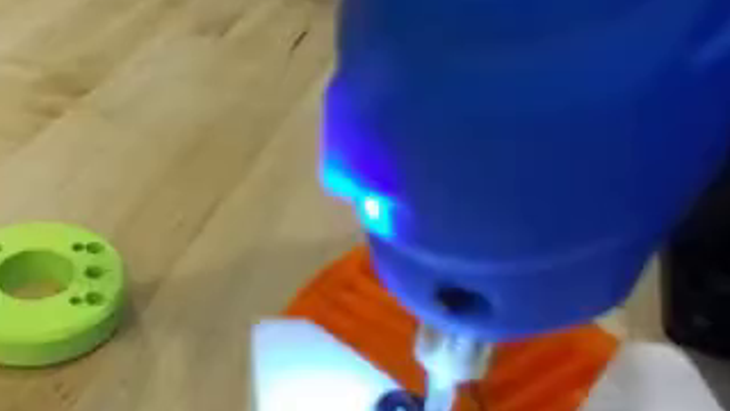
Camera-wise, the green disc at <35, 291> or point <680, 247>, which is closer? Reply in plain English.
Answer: When the green disc at <35, 291> and point <680, 247> are compared by distance to the camera, the closer is the green disc at <35, 291>.
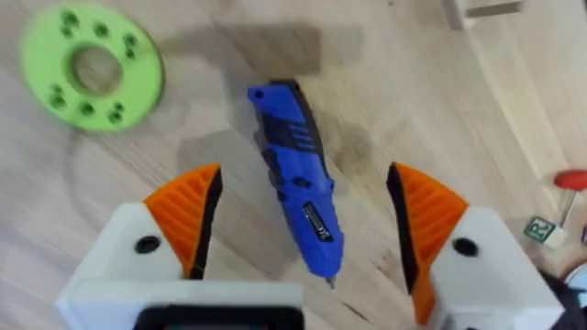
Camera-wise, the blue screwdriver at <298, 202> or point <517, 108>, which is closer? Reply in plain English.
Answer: When the blue screwdriver at <298, 202> and point <517, 108> are compared by distance to the camera, the closer is the blue screwdriver at <298, 202>.
